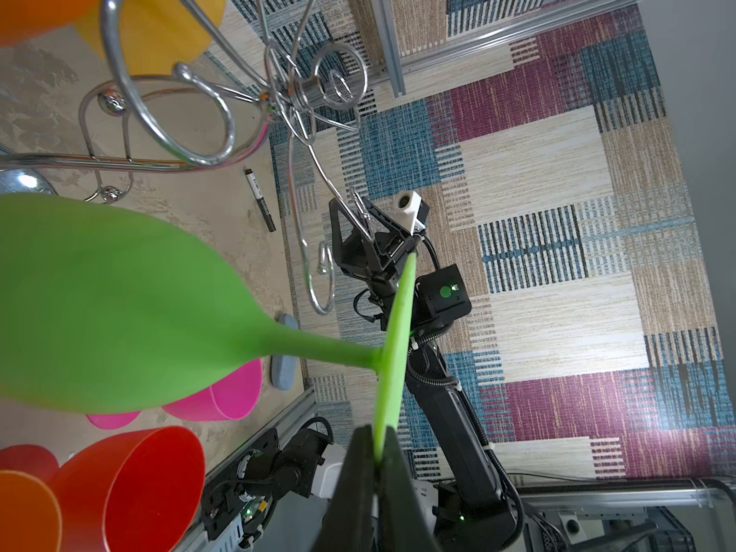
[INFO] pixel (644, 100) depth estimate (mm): 663
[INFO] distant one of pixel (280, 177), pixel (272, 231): pixel (280, 177)
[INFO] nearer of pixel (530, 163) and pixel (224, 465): pixel (224, 465)
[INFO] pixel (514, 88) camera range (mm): 733
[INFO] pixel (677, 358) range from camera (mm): 656
